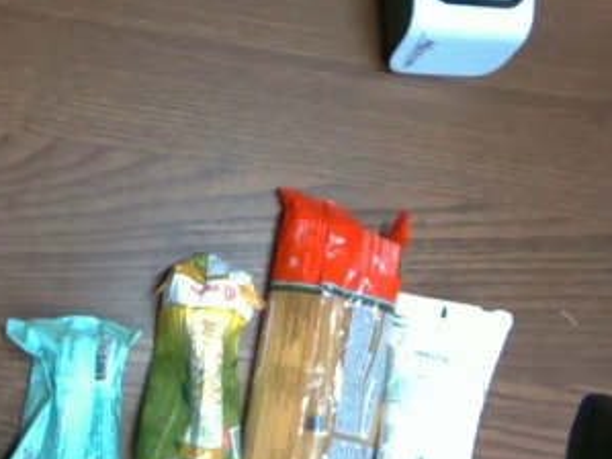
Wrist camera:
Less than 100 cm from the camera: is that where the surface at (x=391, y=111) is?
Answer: Yep.
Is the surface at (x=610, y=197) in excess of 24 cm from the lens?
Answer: Yep.
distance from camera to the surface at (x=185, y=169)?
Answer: Approx. 43.7 cm.
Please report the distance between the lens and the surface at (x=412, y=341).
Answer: Approx. 43.5 cm.
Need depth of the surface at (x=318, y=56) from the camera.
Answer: Approx. 48.8 cm.
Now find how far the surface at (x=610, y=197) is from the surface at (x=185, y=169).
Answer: Approx. 32.7 cm.
